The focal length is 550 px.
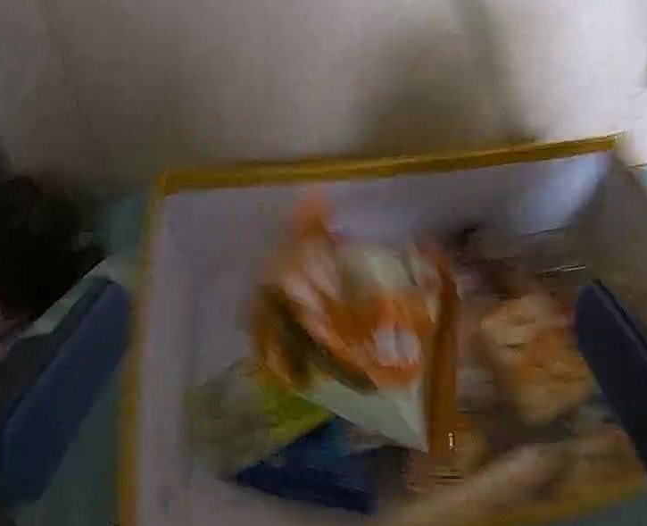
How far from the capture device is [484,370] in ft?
1.067

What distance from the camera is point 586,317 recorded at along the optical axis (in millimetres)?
106

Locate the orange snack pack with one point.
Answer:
[350,317]

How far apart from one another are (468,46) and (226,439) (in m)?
0.312

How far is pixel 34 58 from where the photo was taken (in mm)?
325

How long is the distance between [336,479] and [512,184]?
22.7 centimetres

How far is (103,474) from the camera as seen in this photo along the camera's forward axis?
0.334 m

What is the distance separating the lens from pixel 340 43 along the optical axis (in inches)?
13.62

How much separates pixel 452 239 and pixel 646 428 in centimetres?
32.3

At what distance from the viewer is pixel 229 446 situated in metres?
0.326

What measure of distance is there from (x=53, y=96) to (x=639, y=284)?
440mm

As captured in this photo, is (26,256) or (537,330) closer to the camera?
(537,330)

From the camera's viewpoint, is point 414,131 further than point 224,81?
Yes

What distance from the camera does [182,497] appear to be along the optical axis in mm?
304

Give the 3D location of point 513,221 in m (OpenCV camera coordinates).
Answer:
(0.143, -0.027, 0.397)

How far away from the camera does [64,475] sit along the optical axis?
0.331m

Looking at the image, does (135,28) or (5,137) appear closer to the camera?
(135,28)

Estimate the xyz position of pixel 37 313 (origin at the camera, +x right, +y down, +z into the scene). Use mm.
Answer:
(-237, 54, 416)
